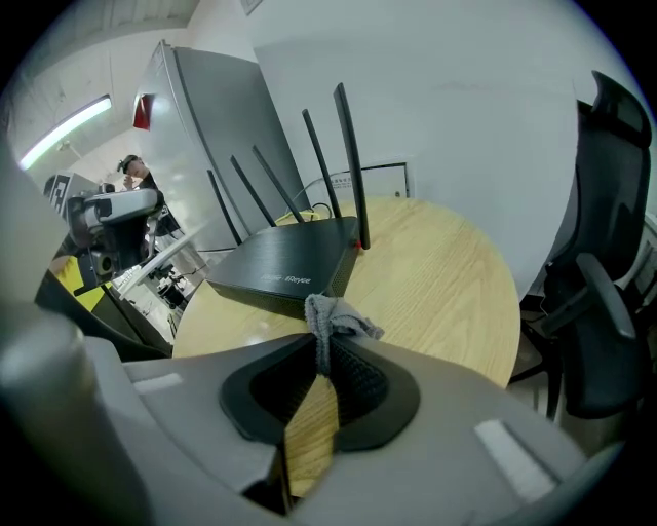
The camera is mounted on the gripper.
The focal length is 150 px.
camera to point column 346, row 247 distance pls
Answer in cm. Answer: 18.5 cm
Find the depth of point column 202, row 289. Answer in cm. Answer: 29.6 cm
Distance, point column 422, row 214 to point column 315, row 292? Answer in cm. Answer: 27.3 cm
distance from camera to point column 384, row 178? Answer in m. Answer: 0.400 m
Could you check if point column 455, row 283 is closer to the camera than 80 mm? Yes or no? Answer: no
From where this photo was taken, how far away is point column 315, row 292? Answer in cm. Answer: 13.8 cm
